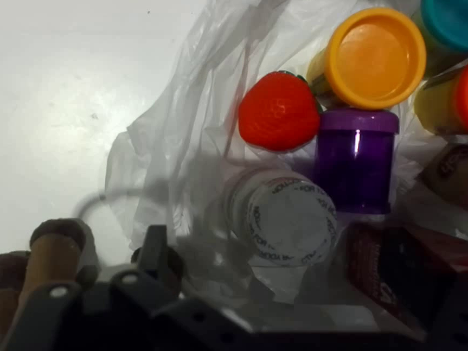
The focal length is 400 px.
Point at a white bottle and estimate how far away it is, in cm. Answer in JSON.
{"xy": [293, 220], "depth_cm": 17.7}
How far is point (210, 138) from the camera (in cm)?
22.1
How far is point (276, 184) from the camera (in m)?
0.177
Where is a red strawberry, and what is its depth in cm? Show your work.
Location: (279, 113)
Opposite edges: (240, 134), (313, 94)
Span in pixels = √((313 − 240)² + (134 − 94)²) = 83 px
True span ≈ 4.5 cm
Depth = focal length × true span / span in pixels = 400 × 4.5 / 83 = 21.7 cm
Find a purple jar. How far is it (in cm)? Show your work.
Location: (356, 166)
Opposite edges: (348, 212), (360, 109)
Span in pixels = √((360 − 348)² + (212 − 109)²) = 104 px
True span ≈ 5.7 cm
Depth = focal length × true span / span in pixels = 400 × 5.7 / 104 = 21.9 cm
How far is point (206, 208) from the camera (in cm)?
23.1
